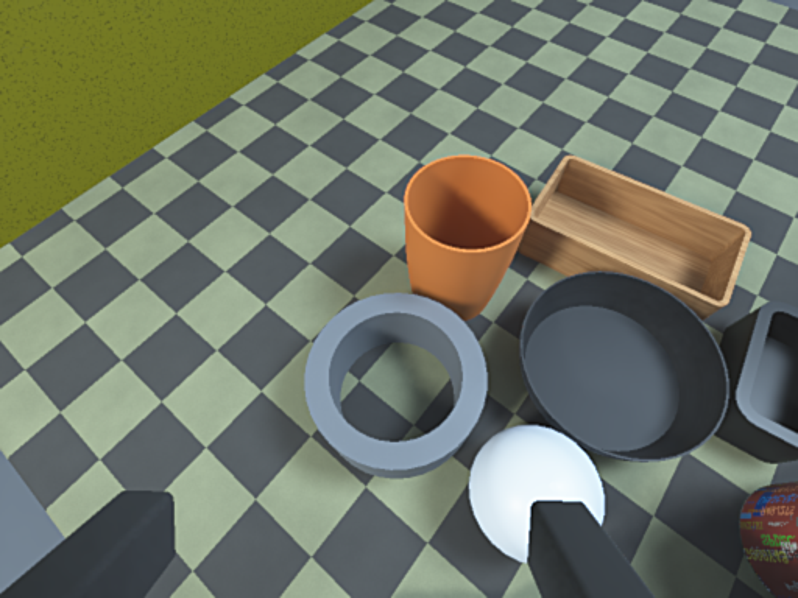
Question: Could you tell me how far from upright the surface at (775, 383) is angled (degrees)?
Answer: 90

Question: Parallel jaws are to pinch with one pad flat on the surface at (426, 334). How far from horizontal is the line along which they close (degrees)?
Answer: 0

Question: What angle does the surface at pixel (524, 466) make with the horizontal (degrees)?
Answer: 25

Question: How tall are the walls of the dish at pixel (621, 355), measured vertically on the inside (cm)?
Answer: 3

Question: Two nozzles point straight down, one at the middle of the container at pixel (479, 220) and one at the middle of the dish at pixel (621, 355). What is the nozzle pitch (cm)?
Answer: 12

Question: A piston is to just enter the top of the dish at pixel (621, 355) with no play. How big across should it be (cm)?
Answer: 12

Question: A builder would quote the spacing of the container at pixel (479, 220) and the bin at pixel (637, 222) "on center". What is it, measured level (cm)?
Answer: 13

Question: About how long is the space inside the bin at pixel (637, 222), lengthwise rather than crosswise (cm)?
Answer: 13

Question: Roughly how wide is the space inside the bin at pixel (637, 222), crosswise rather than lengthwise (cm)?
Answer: 7

